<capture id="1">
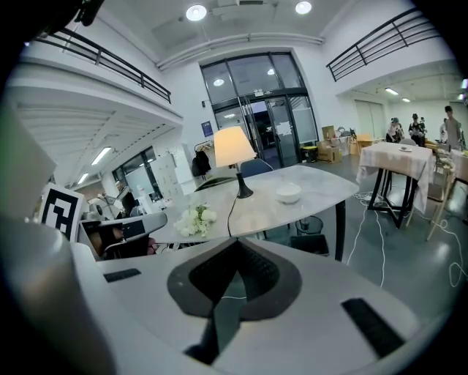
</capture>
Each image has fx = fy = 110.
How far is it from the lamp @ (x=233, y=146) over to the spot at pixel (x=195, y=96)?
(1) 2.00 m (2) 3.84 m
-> 2
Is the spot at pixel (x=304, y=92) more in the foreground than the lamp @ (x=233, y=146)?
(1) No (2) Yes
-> 1
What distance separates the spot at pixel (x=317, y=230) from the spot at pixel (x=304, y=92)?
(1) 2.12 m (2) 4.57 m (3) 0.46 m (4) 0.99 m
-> 2
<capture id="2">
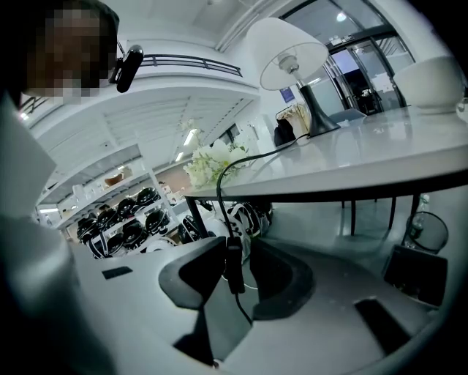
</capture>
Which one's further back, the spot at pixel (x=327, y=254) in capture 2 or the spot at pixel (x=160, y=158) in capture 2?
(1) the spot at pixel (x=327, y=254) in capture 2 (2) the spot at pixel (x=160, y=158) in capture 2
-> 2
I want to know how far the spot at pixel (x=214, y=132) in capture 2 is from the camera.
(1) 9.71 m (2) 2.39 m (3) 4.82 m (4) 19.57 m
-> 3
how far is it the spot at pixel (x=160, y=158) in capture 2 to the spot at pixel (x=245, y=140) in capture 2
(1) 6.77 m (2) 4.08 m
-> 2
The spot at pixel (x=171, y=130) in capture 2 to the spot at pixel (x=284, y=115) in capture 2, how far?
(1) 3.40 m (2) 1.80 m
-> 1
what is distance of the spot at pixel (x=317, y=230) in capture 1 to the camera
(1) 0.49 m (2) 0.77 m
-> 2
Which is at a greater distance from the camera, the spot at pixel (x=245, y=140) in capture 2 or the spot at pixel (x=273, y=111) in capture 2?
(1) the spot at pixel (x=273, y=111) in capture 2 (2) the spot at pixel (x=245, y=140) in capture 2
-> 2
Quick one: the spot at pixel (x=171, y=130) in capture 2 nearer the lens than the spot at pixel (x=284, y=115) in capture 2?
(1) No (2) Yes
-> 1
